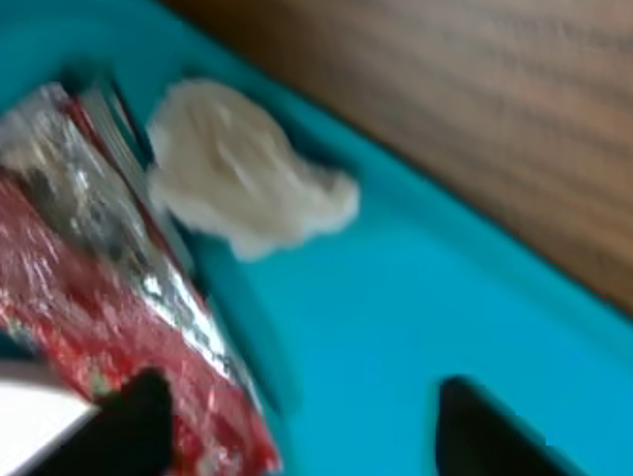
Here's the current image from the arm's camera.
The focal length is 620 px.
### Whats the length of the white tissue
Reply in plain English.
5.1 cm, roughly.

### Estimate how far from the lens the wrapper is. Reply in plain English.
Estimated at 15.2 cm.

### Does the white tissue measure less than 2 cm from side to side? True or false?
false

